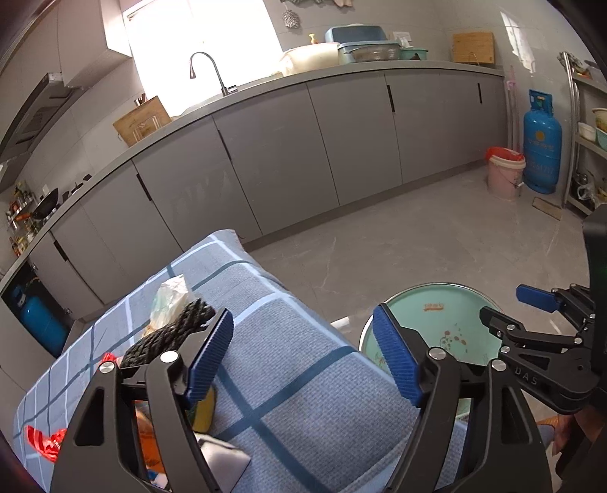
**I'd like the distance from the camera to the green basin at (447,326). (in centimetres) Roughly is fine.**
34 cm

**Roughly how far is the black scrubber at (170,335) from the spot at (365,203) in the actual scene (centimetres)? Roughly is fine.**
120 cm

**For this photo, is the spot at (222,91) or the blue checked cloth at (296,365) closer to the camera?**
the blue checked cloth at (296,365)

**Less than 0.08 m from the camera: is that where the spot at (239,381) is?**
no

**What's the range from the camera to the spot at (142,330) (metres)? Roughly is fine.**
0.27 m

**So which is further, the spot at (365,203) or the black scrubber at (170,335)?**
the spot at (365,203)

